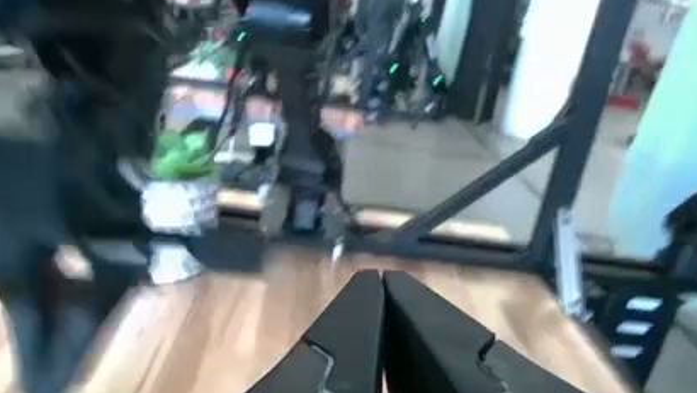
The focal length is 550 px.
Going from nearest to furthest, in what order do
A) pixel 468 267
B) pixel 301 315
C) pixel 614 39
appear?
pixel 301 315, pixel 614 39, pixel 468 267

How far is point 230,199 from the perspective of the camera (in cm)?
88.3

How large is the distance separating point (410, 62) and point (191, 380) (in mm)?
1998

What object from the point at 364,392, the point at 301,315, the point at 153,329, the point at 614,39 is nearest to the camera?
the point at 364,392

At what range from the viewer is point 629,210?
329.0 cm

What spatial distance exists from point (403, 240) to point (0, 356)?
1.735ft

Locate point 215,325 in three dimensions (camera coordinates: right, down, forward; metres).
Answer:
(-0.142, 0.137, 0.582)

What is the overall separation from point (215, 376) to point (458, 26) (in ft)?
16.69

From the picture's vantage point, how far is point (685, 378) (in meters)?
2.30

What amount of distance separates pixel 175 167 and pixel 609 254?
0.71m

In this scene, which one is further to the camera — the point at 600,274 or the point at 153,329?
the point at 600,274

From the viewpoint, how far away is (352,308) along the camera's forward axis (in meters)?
0.09

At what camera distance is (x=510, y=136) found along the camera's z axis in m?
5.66

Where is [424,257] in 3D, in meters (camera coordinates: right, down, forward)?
(0.112, 0.092, 0.826)

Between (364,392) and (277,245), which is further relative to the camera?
(277,245)

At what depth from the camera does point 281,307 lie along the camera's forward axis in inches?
25.11

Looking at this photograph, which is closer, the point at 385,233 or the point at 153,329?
the point at 153,329

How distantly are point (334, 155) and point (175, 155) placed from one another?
23.9 cm

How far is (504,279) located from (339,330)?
0.77 metres

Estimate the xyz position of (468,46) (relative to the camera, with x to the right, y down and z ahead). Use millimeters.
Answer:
(1133, -1418, 5250)

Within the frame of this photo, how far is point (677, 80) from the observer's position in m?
2.85

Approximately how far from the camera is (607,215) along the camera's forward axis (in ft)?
12.72

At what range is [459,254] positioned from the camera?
0.83 m
